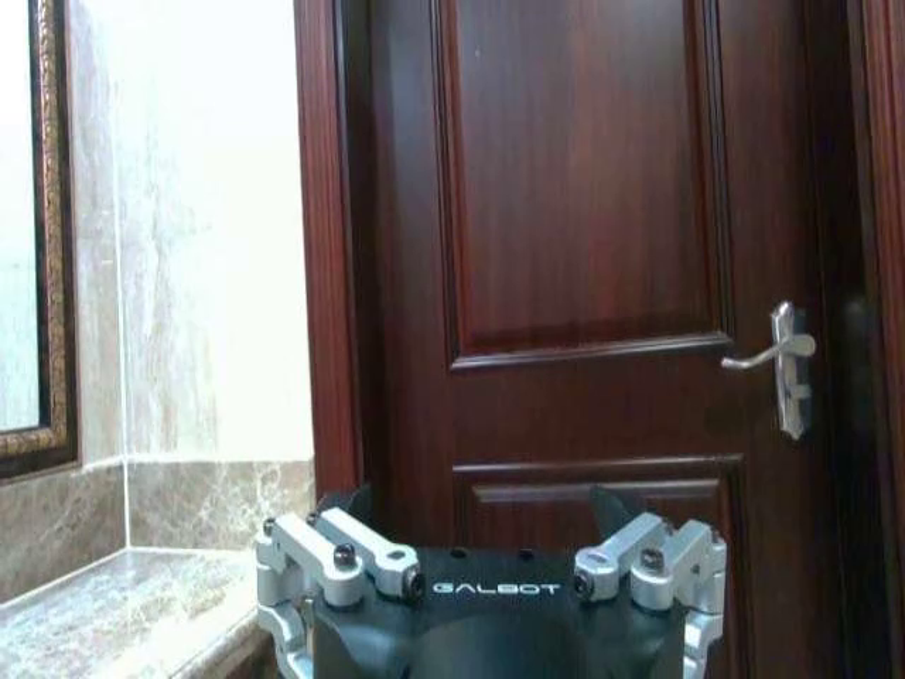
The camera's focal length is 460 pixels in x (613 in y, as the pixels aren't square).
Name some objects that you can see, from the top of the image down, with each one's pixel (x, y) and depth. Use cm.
- dark wooden door: [583, 208]; 70.8 cm
- silver door handle: [792, 347]; 60.2 cm
- ornate framed mirror: [38, 416]; 67.0 cm

